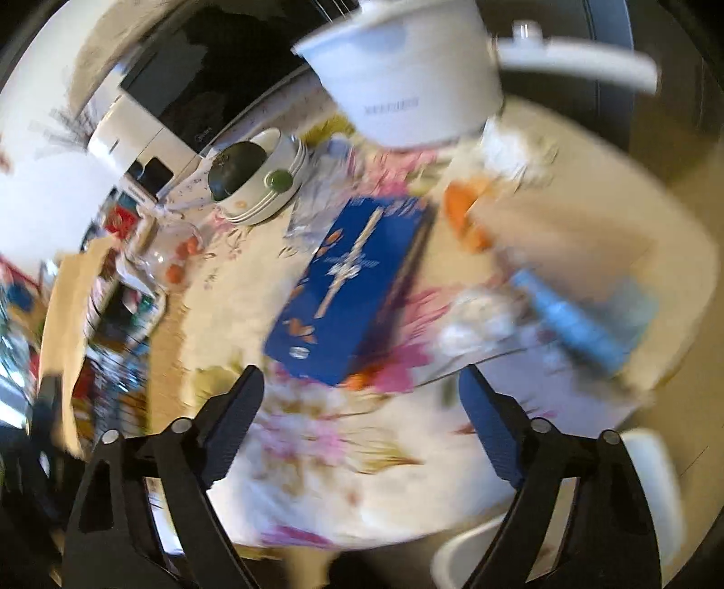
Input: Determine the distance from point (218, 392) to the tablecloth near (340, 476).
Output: Straight line: 7.5 inches.
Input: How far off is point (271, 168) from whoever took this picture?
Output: 12.8 inches, roughly.
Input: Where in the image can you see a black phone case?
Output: I don't see the black phone case anywhere in the frame.
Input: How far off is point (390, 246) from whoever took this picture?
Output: Around 8.5 inches.
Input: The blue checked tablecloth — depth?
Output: I can't tell, because I don't see any blue checked tablecloth.
